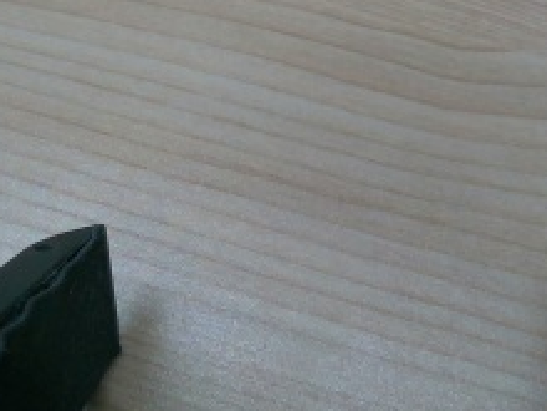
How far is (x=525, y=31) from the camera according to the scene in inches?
5.04

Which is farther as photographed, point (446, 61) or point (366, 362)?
point (446, 61)

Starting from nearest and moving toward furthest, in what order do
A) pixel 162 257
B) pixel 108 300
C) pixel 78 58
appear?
pixel 108 300 → pixel 162 257 → pixel 78 58

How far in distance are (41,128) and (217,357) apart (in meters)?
0.066

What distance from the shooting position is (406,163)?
11.3 centimetres

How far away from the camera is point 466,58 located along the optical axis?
0.125 m

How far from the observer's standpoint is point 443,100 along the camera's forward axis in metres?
0.120

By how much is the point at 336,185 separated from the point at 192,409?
5.1 centimetres

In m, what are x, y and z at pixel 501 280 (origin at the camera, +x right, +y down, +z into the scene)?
(0.043, 0.014, 0.100)

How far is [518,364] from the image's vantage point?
9.2cm

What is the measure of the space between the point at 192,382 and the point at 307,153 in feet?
0.169

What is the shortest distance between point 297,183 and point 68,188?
48mm

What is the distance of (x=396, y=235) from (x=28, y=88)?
0.298ft

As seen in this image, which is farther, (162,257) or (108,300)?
(162,257)

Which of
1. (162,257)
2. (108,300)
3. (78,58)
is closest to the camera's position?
(108,300)

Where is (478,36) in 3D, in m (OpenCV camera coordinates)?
(0.050, -0.041, 0.128)

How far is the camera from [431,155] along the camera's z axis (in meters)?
0.114

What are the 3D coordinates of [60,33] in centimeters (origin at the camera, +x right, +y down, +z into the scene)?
(-5.2, -4.2, 13.8)

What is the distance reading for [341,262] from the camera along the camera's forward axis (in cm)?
10.4

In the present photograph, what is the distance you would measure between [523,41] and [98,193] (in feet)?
0.342

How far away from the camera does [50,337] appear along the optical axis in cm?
6.9

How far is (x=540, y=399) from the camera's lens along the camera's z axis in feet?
0.293

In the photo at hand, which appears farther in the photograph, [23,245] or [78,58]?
[78,58]
